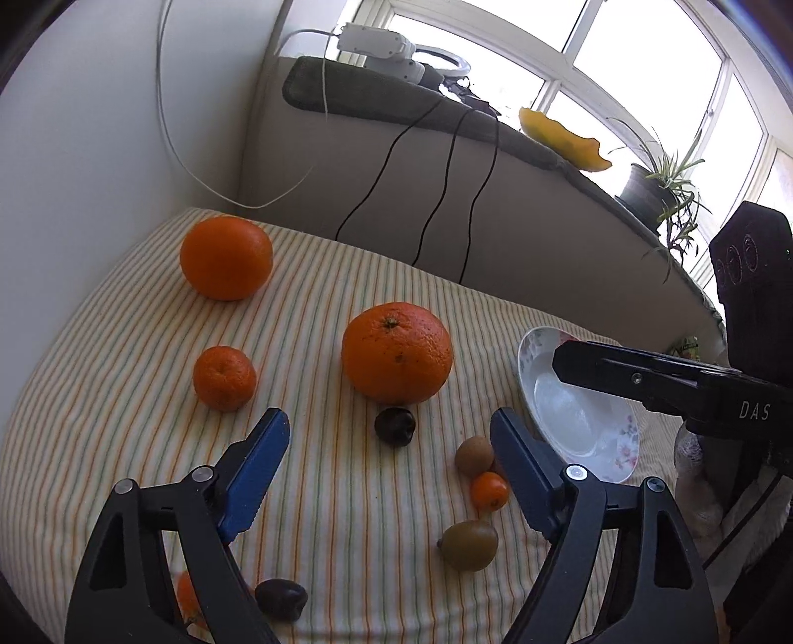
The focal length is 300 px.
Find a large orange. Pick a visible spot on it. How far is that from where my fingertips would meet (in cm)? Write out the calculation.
Where the fingertips would meet: at (390, 408), depth: about 13.1 cm
Large orange: at (395, 347), depth: about 17.4 cm
Forward = object depth - fingertip depth = 17.4 - 13.1 = 4.3 cm
Right of the fingertips: about 0.3 cm
Down from the fingertips: about -2.4 cm
Total distance = sqrt(forward^2 + right^2 + down^2) = sqrt(4.3^2 + 0.3^2 + (-2.4)^2) = 4.9 cm
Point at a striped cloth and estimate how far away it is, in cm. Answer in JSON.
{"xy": [353, 515], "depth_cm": 14.8}
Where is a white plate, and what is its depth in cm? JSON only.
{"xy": [590, 428], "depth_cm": 25.2}
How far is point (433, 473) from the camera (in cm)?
18.5
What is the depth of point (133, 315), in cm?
17.4
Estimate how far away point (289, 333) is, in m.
0.223
